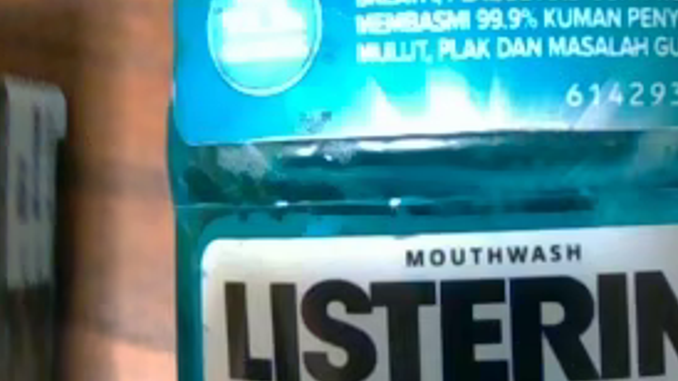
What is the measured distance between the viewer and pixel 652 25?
62 mm

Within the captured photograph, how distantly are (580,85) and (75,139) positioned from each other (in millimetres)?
76

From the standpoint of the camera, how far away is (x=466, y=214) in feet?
0.213

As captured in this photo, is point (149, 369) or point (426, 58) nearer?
point (426, 58)

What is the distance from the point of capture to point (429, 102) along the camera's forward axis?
0.211 feet

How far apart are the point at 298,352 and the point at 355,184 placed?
0.015m

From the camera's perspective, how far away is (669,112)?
62 millimetres

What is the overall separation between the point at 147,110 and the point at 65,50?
0.046ft

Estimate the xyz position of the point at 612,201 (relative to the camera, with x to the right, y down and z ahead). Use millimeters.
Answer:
(23, 1, 64)

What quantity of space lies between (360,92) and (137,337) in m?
0.062

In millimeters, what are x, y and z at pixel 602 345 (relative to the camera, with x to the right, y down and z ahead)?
(21, 13, 63)

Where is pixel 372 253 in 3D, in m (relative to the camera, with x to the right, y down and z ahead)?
(0.003, 0.005, 0.066)

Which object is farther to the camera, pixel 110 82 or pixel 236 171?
pixel 110 82

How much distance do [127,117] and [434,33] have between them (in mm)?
61

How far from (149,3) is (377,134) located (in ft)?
0.193

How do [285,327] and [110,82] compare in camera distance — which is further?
[110,82]

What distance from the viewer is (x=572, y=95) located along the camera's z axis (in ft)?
0.204

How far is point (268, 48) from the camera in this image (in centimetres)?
6.9

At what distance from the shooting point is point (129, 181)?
0.373ft

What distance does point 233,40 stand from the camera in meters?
0.071

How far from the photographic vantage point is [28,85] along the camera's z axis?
0.352 feet
